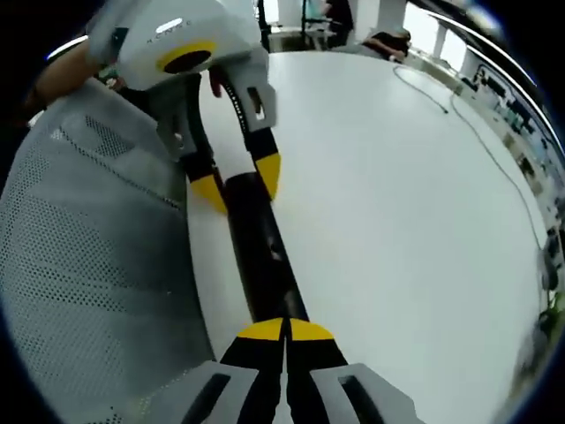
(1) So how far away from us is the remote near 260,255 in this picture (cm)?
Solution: 15.7 cm
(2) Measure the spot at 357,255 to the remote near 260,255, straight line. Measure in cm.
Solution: 9.3 cm
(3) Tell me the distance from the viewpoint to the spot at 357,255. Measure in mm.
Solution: 171 mm
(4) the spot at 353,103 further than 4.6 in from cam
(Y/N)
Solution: Y
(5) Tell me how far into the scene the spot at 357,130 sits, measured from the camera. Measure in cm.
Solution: 24.3 cm
